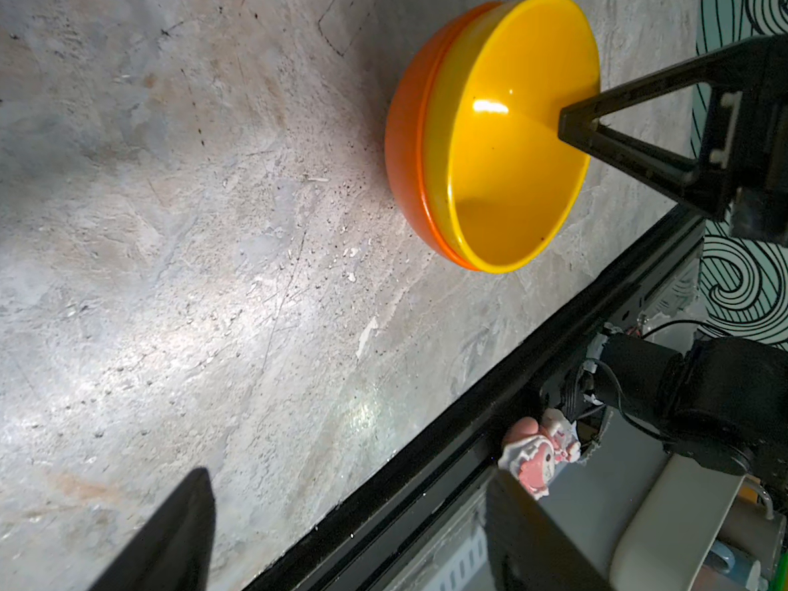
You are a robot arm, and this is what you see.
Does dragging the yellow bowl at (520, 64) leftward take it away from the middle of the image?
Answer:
no
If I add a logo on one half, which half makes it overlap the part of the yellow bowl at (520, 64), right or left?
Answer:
right
